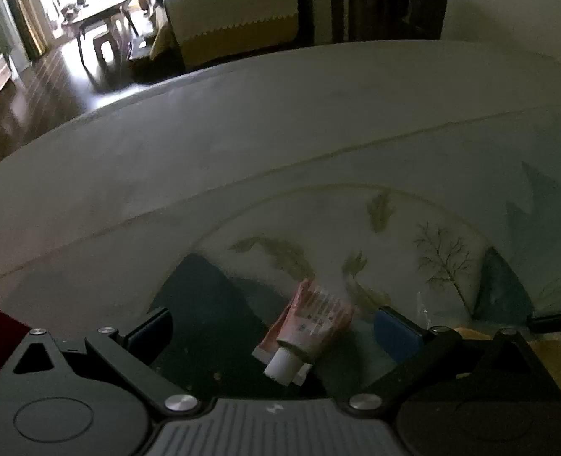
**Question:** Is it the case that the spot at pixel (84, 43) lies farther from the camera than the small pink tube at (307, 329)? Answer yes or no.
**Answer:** Yes

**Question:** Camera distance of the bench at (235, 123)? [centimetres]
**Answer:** 25 cm

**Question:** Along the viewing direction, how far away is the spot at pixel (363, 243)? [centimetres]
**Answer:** 18 cm

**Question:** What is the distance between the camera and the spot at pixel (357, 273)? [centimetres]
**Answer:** 17 cm

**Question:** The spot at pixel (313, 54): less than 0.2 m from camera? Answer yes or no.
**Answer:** No

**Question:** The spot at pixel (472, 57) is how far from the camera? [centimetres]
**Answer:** 34 cm

